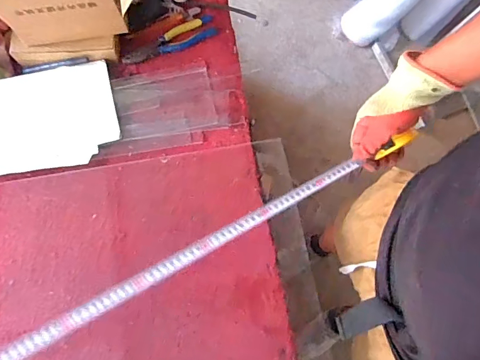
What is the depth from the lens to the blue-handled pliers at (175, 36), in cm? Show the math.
Edge pixels: (123, 63), (212, 19)
True size across the view ≈ 19.5 cm
Size in the image = √((212 − 123)² + (63 − 19)²) = 99 px
Focal length ≈ 390 px
Distance = focal length × true size / size in the image = 390 × 19.5 / 99 = 76.8 cm
